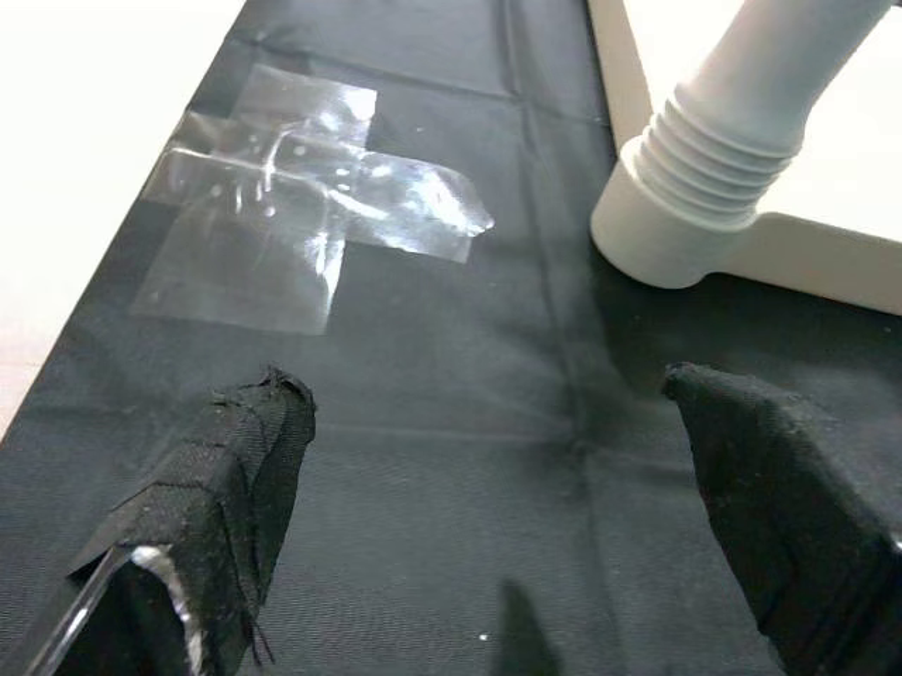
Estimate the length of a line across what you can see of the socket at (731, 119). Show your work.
True size ≈ 4.6 cm
Edges: (677, 84), (793, 159)
Size in pixels = √((793 − 677)² + (159 − 84)²) = 138 px
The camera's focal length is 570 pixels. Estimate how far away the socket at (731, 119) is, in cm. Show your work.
Depth = focal length × true size / size in pixels = 570 × 4.6 / 138 = 19.0 cm
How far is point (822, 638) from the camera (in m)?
0.07
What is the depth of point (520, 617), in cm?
14.1
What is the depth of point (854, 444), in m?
0.07
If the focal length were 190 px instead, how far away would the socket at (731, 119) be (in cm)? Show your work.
Depth = focal length × true size / size in pixels = 190 × 4.6 / 138 = 6.3 cm
